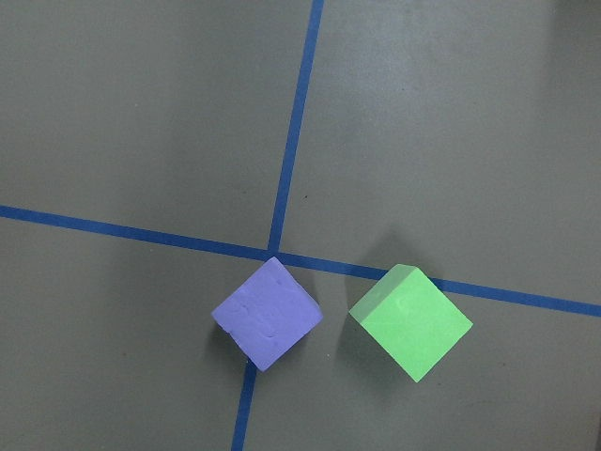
How far is it from the spot at pixel (413, 391) over to the spot at pixel (62, 269)? Give it in m. Round it. Leave out the unit.
0.32
How far is it from the spot at pixel (46, 98) over to the spot at pixel (81, 47)? Give it in m. Round it. Leave out the unit.
0.05
How far is it from the spot at pixel (296, 396) over to the spot at pixel (377, 395)? Give it in m. Round it. Leave out the unit.
0.07
Tell me the distance from the camera to the spot at pixel (46, 98). Give it in m. Round it. Leave out the unit.
0.38
Work out which of the spot at pixel (275, 318) and the spot at pixel (377, 395) is closer to the camera.
spot at pixel (275, 318)
How far away from the viewer does the spot at pixel (62, 269) sit? Give it in m. Round it. Leave out the unit.
0.38
At what distance from the camera does the spot at pixel (81, 47) appear? Give it in m. Round it. Leave out the unit.
0.38
